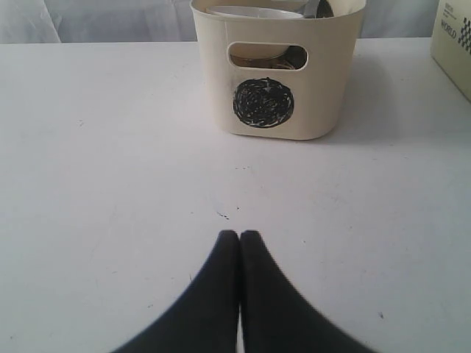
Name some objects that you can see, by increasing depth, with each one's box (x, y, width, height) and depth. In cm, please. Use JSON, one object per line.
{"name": "beige plastic bin", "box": [191, 0, 175, 140], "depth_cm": 37.6}
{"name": "white plastic object", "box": [206, 6, 97, 53], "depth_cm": 38.2}
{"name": "beige box", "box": [431, 0, 40, 100], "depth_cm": 50.3}

